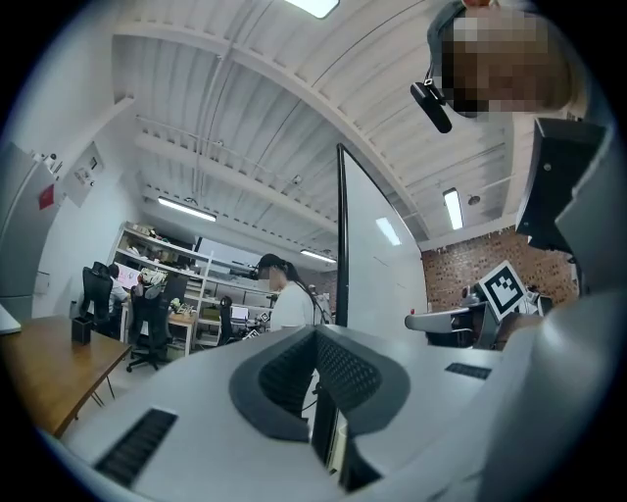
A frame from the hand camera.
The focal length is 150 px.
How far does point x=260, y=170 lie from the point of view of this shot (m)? 2.17 m
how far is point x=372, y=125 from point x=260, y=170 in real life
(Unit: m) 1.78 m
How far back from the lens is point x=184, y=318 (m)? 1.74 m
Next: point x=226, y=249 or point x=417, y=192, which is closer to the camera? Point x=417, y=192
